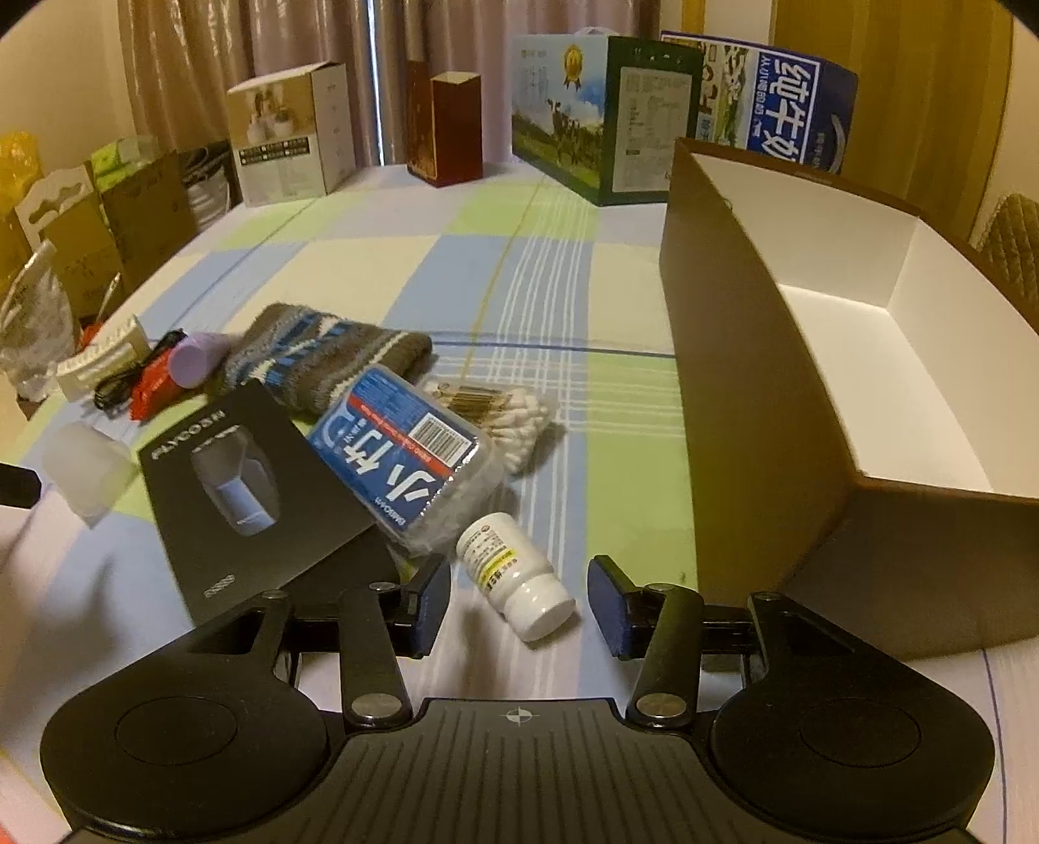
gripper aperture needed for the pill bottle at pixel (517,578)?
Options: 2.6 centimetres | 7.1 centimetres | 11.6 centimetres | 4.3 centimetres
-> 2.6 centimetres
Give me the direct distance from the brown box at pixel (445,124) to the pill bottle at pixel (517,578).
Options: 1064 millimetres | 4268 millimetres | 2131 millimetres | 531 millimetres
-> 531 millimetres
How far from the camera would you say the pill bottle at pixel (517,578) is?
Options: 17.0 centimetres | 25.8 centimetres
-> 17.0 centimetres
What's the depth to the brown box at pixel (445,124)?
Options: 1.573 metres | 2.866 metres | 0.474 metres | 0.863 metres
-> 0.474 metres
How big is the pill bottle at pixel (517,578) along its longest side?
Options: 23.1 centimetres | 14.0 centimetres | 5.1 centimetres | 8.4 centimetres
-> 5.1 centimetres
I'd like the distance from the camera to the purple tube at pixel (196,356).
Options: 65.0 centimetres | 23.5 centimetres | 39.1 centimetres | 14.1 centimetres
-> 23.5 centimetres
